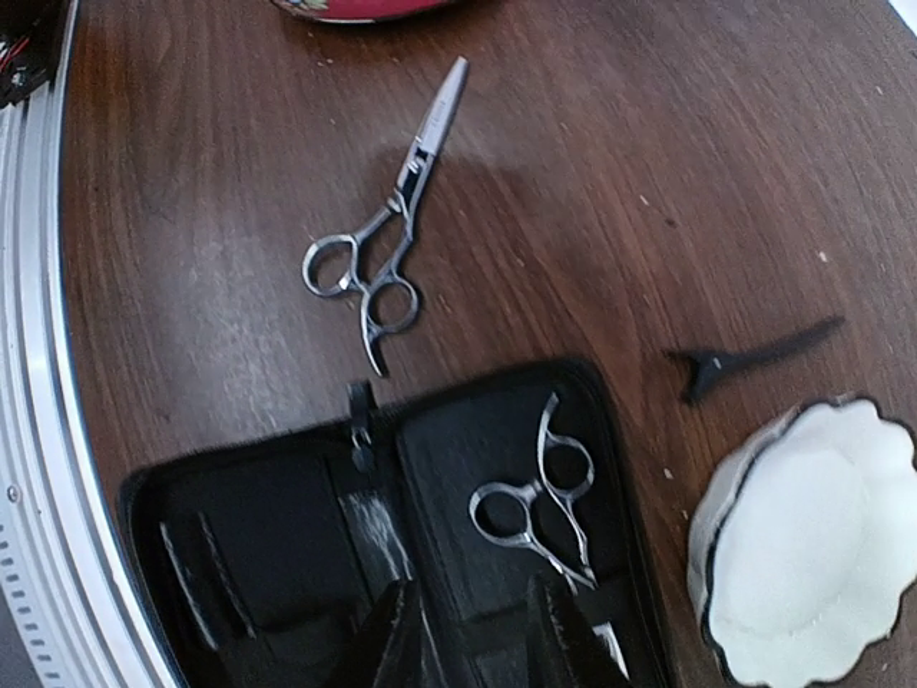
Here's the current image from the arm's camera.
Question: If the robot was trying to centre the white bowl at (x=804, y=543), did its aim overshoot to the left?
Answer: yes

Question: Sorting detections by x descending, would the black case at (x=265, y=545) come before or after an object sitting exactly at the image centre?
Answer: after

